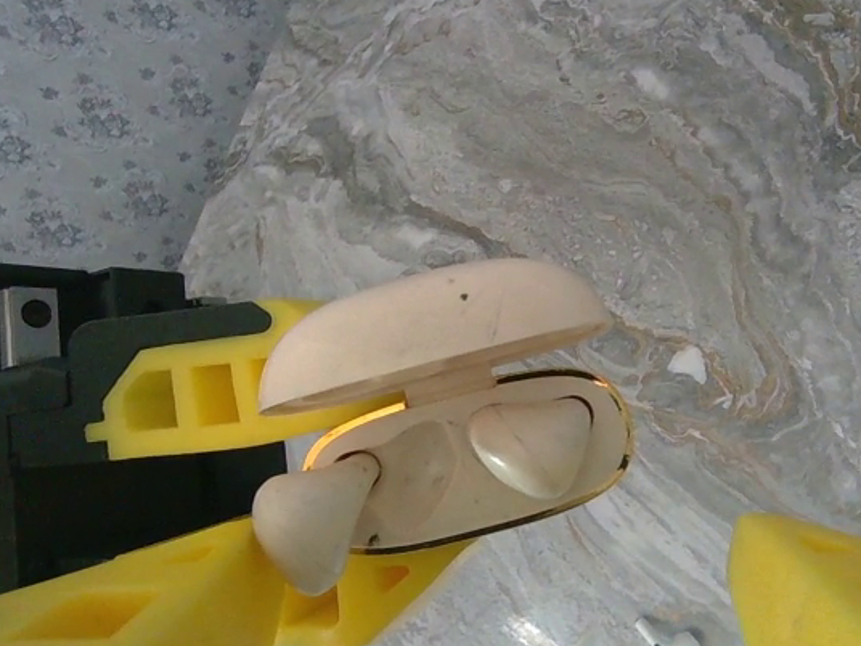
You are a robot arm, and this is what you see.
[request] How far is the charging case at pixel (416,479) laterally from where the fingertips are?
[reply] 0.014 metres left
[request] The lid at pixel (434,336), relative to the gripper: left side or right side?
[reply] left
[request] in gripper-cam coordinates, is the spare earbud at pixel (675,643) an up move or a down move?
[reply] down
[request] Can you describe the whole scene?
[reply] A cream earbud case with a gold rim is open, with one earbud inside it and another sticking out at its left end. Yellow and black gripper parts are around it, and the surface behind has swirling gray and brown marbling. A pale area with a blue-gray floral pattern is visible in the upper left.
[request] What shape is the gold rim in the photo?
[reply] The gold rim is an elongated oval.
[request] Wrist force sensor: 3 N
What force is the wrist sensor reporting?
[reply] The wrist sensor is reporting 3 N.
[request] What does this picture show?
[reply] An open, cream-colored earbud case with two earbuds is next to yellow gripper parts, above a gray marbled surface.
